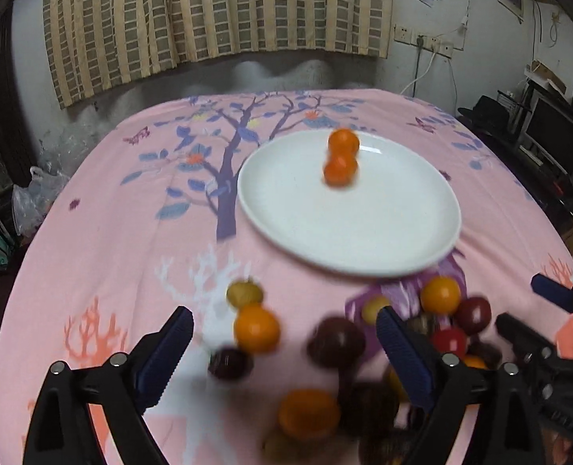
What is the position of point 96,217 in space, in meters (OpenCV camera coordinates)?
(-0.263, -0.024, 0.262)

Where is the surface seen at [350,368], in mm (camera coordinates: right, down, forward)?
(48, 101, 157)

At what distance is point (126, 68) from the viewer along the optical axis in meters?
0.58

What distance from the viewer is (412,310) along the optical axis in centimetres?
18.7

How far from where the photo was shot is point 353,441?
0.12m

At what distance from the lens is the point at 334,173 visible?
10.65 inches

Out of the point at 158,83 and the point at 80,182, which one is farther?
the point at 158,83

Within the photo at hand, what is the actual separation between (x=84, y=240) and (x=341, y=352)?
1.044 ft

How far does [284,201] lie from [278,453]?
241 mm

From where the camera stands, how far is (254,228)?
24.7 centimetres

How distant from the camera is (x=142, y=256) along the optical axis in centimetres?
22.5

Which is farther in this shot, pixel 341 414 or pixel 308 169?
pixel 308 169

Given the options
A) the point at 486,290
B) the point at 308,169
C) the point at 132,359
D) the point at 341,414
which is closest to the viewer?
the point at 132,359

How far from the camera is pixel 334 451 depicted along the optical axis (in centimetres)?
11.4

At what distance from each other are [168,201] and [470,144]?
584 millimetres

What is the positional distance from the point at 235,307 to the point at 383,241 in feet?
0.51

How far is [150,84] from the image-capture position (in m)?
0.78

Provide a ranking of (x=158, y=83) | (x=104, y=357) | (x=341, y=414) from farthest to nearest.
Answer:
1. (x=158, y=83)
2. (x=104, y=357)
3. (x=341, y=414)

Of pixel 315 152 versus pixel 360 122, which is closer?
pixel 315 152

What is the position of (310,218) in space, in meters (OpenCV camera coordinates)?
(0.025, -0.015, 0.255)

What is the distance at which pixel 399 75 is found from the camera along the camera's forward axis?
0.86m

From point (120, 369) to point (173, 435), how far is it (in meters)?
0.12

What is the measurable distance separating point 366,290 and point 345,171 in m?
0.14
